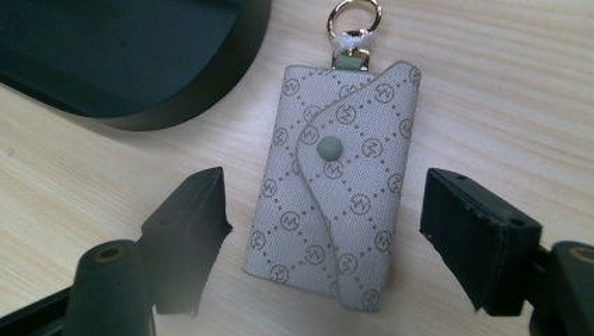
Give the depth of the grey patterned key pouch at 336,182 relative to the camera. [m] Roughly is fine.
Maybe 0.13 meters.
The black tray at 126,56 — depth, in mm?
Approximately 183 millimeters.
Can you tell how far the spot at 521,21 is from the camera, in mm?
The spot at 521,21 sits about 146 millimeters away.
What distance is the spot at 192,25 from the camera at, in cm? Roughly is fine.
I'd estimate 18 centimeters.
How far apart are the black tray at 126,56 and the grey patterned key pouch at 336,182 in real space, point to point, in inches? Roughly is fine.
The distance is about 6 inches.
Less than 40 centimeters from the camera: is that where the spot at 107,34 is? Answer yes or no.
yes
